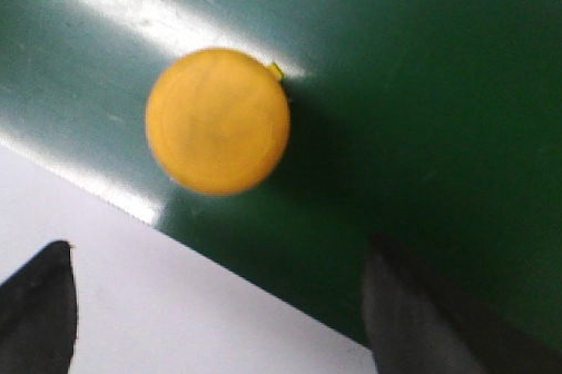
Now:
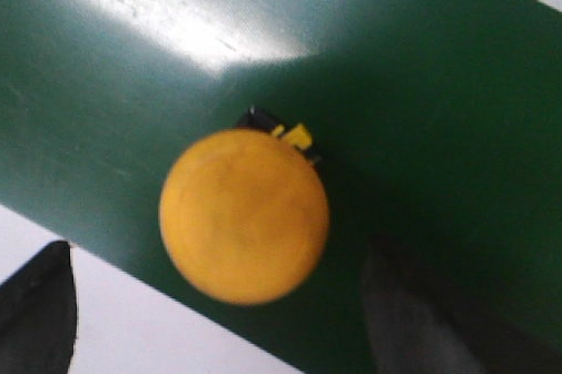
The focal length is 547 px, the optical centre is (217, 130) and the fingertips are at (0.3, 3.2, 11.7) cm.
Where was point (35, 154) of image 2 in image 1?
[36, 101]
